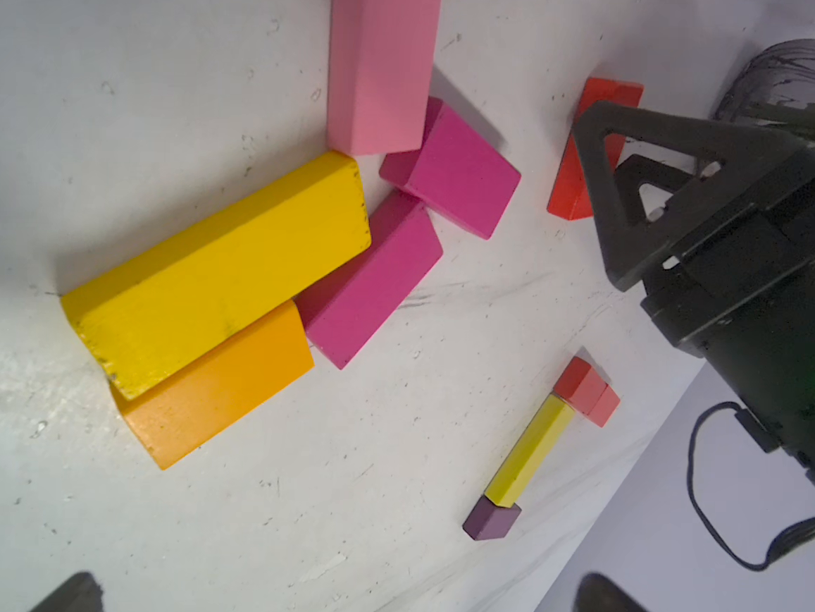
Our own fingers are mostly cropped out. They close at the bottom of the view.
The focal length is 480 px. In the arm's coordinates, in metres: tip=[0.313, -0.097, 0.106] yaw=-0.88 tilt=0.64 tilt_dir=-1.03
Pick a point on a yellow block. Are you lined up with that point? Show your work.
Yellow block: at (150, 314)
Going straight down, the gripper lands at: (201, 396)
Offset right in the image: about -0.009 m
Offset up in the image: about 0.030 m
Image right, in the arm's axes = (cos(yaw), sin(yaw)) = (cos(-0.88), sin(-0.88)) = (0.637, -0.771)
Image up, in the arm's axes = (-sin(yaw), cos(yaw)) = (0.771, 0.637)
Move = offset right * image right + offset up * image up = -0.009 * (0.637, -0.771) + 0.030 * (0.771, 0.637) = (0.017, 0.026) m
New position = tip + move = (0.313, -0.097) + (0.017, 0.026) = (0.330, -0.071) m
Distance to move = sqrt(0.017^2 + 0.026^2) = 0.031 m
Lined up (within 0.02 m)? 0.031 >= 0.02, so no
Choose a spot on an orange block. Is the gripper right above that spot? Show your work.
Orange block: at (258, 362)
Going straight down, the gripper lands at: (201, 396)
Offset right in the image: about 0.019 m
Offset up in the image: about 0.005 m
Image right, in the arm's axes = (cos(yaw), sin(yaw)) = (cos(-0.88), sin(-0.88)) = (0.637, -0.771)
Image up, in the arm's axes = (-sin(yaw), cos(yaw)) = (0.771, 0.637)
Move = offset right * image right + offset up * image up = 0.019 * (0.637, -0.771) + 0.005 * (0.771, 0.637) = (0.016, -0.011) m
New position = tip + move = (0.313, -0.097) + (0.016, -0.011) = (0.329, -0.108) m
Distance to move = sqrt(0.016^2 + (-0.011)^2) = 0.019 m
Lined up (within 0.02 m)? 0.019 < 0.02, so yes
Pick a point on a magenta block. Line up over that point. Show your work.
Magenta block: at (455, 173)
Going straight down, the gripper lands at: (201, 396)
Offset right in the image: about 0.101 m
Offset up in the image: about 0.049 m
Image right, in the arm's axes = (cos(yaw), sin(yaw)) = (cos(-0.88), sin(-0.88)) = (0.637, -0.771)
Image up, in the arm's axes = (-sin(yaw), cos(yaw)) = (0.771, 0.637)
Move = offset right * image right + offset up * image up = 0.101 * (0.637, -0.771) + 0.049 * (0.771, 0.637) = (0.102, -0.047) m
New position = tip + move = (0.313, -0.097) + (0.102, -0.047) = (0.415, -0.144) m
Distance to move = sqrt(0.102^2 + (-0.047)^2) = 0.112 m
Lined up before moving (within 0.02 m)? 0.112 >= 0.02, so no
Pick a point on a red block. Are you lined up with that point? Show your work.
Red block: at (568, 206)
Going straight down, the gripper lands at: (201, 396)
Offset right in the image: about 0.189 m
Offset up in the image: about 0.019 m
Image right, in the arm's axes = (cos(yaw), sin(yaw)) = (cos(-0.88), sin(-0.88)) = (0.637, -0.771)
Image up, in the arm's axes = (-sin(yaw), cos(yaw)) = (0.771, 0.637)
Move = offset right * image right + offset up * image up = 0.189 * (0.637, -0.771) + 0.019 * (0.771, 0.637) = (0.135, -0.134) m
New position = tip + move = (0.313, -0.097) + (0.135, -0.134) = (0.448, -0.231) m
Distance to move = sqrt(0.135^2 + (-0.134)^2) = 0.190 m
Lined up (within 0.02 m)? 0.190 >= 0.02, so no
